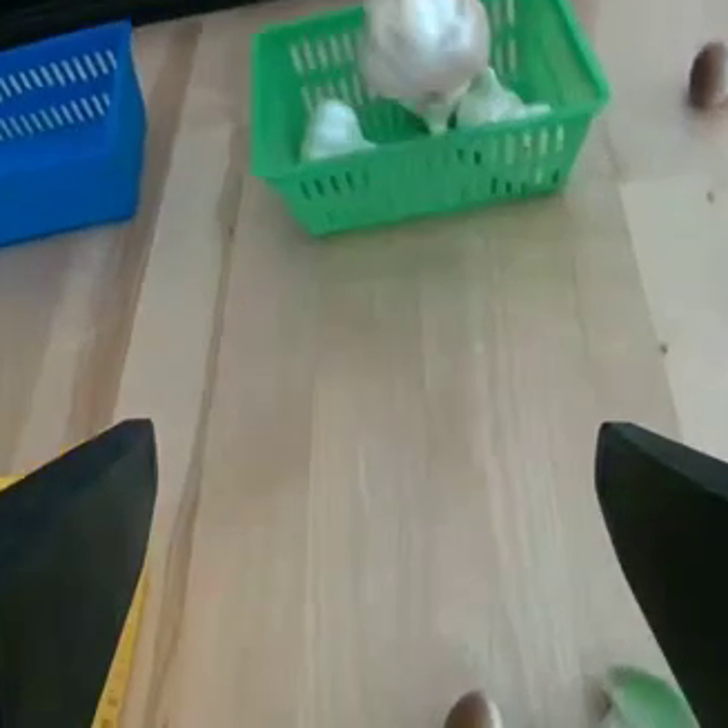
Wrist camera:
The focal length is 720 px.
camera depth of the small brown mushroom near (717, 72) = 336 millimeters
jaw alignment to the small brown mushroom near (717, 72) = right by 180 millimeters / up by 51 millimeters
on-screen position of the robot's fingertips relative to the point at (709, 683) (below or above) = above
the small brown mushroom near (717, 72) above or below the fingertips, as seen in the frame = above
